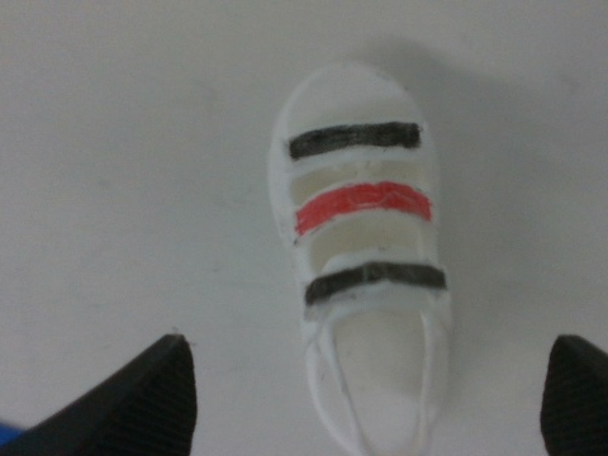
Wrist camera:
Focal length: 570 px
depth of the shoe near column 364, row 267 17 cm
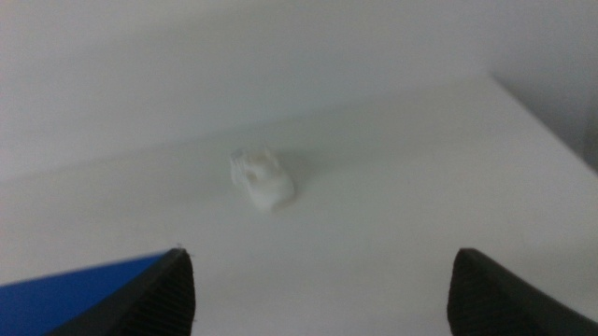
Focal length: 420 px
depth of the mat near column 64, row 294 41 cm
